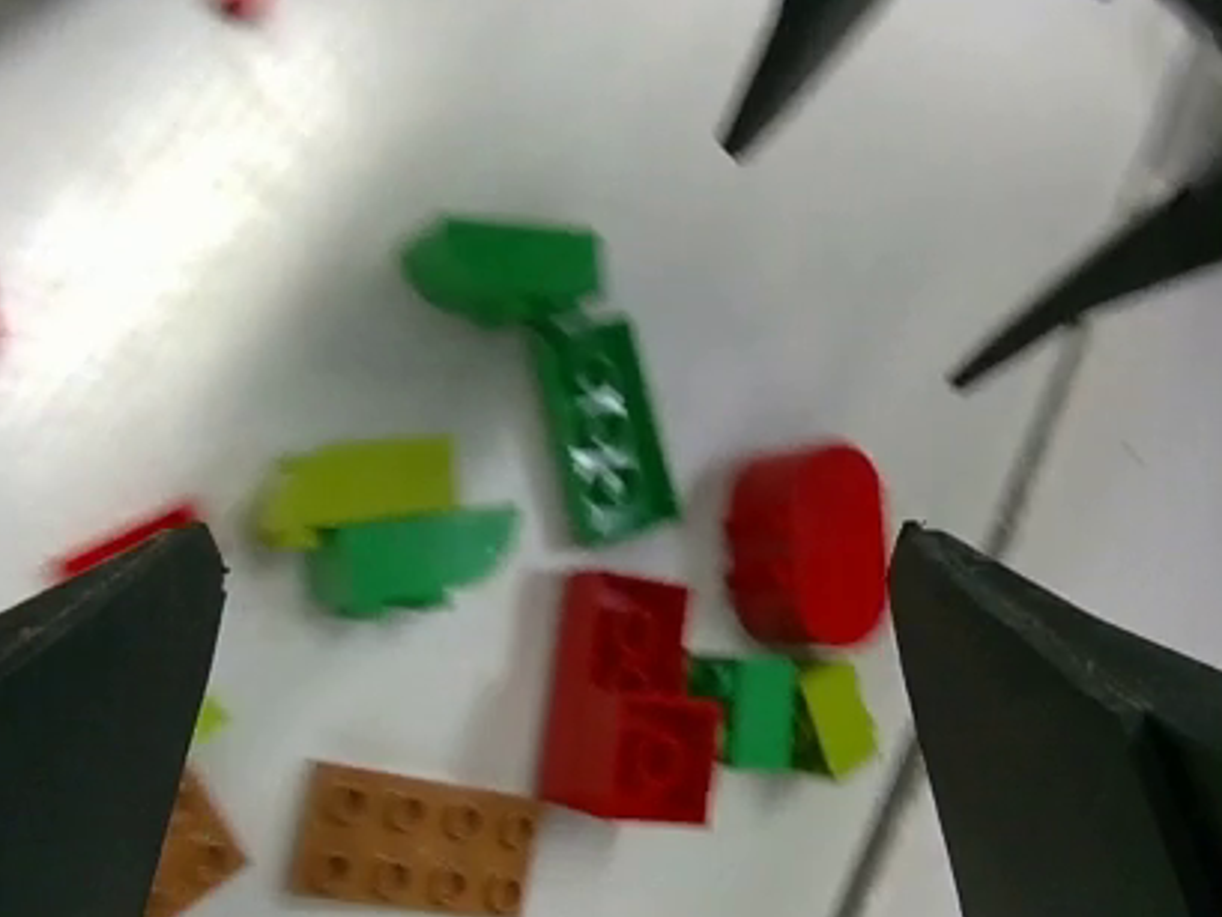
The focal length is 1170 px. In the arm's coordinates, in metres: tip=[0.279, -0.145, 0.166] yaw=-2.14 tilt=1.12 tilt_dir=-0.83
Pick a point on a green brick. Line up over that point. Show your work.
Green brick: at (754, 691)
Spot straight below the gripper: (270, 594)
Gap right in the picture ≈ 0.130 m
Gap up in the picture ≈ -0.027 m
Picture right, in the arm's axes = (cos(yaw), sin(yaw)) = (cos(-2.14), sin(-2.14)) = (-0.539, -0.842)
Picture up, in the arm's axes = (-sin(yaw), cos(yaw)) = (0.842, -0.539)
Move = gap right * picture right + gap up * picture up = 0.130 * (-0.539, -0.842) + (-0.027) * (0.842, -0.539) = (-0.093, -0.095) m
Target = tip + move = (0.279, -0.145) + (-0.093, -0.095) = (0.186, -0.240) m
Distance to move = sqrt((-0.093)^2 + (-0.095)^2) = 0.133 m
Lined up before moving (within 0.02 m)? 0.133 >= 0.02, so no
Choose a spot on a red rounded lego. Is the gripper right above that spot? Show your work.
Red rounded lego: at (808, 572)
Spot straight below the gripper: (270, 594)
Gap right in the picture ≈ 0.150 m
Gap up in the picture ≈ 0.006 m
Picture right, in the arm's axes = (cos(yaw), sin(yaw)) = (cos(-2.14), sin(-2.14)) = (-0.539, -0.842)
Picture up, in the arm's axes = (-sin(yaw), cos(yaw)) = (0.842, -0.539)
Move = gap right * picture right + gap up * picture up = 0.150 * (-0.539, -0.842) + 0.006 * (0.842, -0.539) = (-0.076, -0.130) m
Target = tip + move = (0.279, -0.145) + (-0.076, -0.130) = (0.203, -0.275) m
Distance to move = sqrt((-0.076)^2 + (-0.130)^2) = 0.151 m
Lined up (within 0.02 m)? 0.151 >= 0.02, so no
